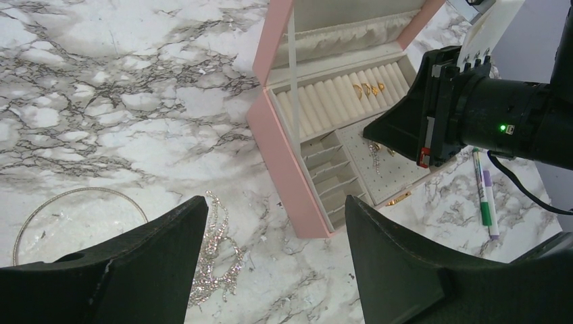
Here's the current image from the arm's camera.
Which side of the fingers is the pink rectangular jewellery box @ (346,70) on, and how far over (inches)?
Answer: 3.2 to the right
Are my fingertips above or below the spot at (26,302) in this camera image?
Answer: above
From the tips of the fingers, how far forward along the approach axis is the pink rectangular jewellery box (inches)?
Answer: 9.4
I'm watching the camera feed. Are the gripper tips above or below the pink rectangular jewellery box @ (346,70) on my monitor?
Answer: below
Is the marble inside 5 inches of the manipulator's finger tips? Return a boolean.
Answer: false
